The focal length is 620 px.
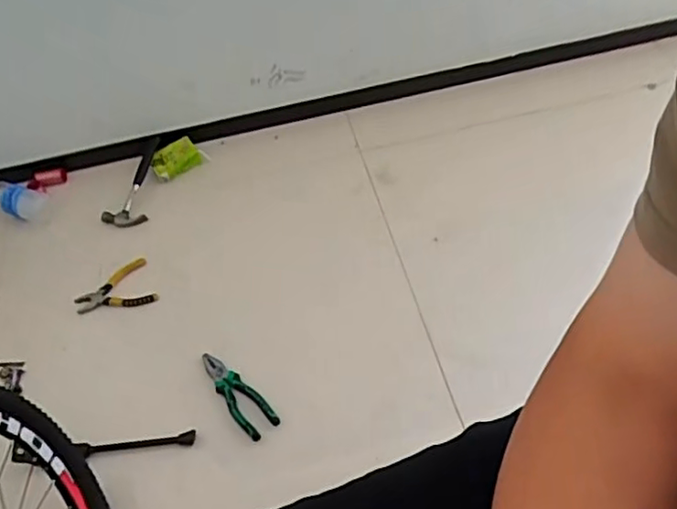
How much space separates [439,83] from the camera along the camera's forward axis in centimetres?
139.8

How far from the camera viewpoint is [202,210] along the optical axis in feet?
4.208

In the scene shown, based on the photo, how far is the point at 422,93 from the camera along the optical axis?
1388mm

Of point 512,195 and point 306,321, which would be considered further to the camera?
point 512,195

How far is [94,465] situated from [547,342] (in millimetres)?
849

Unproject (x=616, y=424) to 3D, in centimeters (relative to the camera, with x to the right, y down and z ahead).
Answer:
(15.1, 9.2, 33.5)

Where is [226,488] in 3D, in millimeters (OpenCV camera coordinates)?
(-185, 385, 1018)

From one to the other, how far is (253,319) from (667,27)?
3.305 ft

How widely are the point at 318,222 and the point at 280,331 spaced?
0.773 feet

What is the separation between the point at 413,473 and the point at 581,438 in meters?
0.173

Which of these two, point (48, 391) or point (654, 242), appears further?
point (48, 391)

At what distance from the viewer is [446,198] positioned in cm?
127.4

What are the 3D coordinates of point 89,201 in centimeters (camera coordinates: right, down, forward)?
(-51.8, -10.9, 128.5)

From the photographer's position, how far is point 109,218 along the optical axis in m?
1.273

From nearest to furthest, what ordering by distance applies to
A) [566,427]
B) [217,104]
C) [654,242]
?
[654,242]
[566,427]
[217,104]

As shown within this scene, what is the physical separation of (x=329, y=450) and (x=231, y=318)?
30.0cm

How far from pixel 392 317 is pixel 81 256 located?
0.669 m

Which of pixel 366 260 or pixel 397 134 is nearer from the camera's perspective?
pixel 366 260

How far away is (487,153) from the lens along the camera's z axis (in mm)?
1296

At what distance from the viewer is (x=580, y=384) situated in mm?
345

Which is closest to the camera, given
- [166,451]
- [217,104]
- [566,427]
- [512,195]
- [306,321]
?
[566,427]

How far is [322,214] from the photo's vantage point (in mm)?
1231

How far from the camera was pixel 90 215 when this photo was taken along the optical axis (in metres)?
1.290
